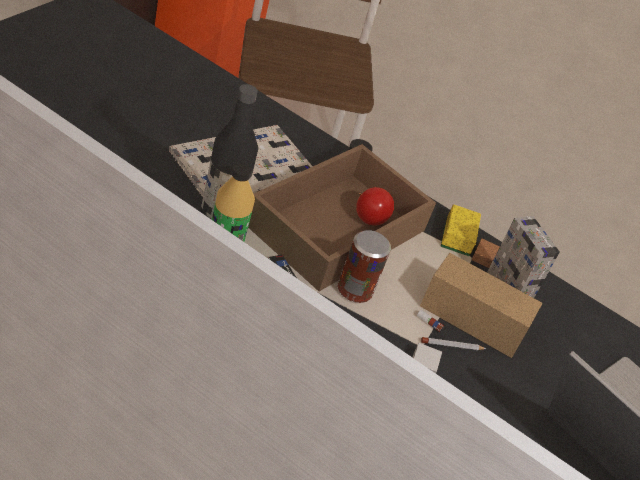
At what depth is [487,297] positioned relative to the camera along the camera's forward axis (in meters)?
1.635

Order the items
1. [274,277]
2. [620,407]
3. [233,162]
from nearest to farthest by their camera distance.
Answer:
[274,277], [620,407], [233,162]

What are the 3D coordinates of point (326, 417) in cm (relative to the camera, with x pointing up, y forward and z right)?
(-21.0, 112.2, 0.8)

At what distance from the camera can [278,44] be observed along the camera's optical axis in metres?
3.153

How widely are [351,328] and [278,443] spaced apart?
25.3 cm

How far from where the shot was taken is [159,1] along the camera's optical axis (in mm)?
3547

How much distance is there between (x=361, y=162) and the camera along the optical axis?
189.5 cm

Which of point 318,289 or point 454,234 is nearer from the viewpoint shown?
point 318,289

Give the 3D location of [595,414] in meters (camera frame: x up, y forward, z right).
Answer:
(-0.267, 1.451, 0.422)

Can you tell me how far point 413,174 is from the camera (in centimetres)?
358.3

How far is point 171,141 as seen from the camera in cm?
187.8

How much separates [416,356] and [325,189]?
44.5 centimetres

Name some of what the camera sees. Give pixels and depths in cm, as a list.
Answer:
- can [364,266]: 160.5 cm
- sponge [461,230]: 182.0 cm

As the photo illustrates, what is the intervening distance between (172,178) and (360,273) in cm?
43.0

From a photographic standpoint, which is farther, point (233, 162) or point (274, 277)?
point (233, 162)

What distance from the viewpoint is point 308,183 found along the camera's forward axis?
1807 millimetres

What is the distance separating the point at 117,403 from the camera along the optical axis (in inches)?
54.72

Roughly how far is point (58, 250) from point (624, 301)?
2503 millimetres
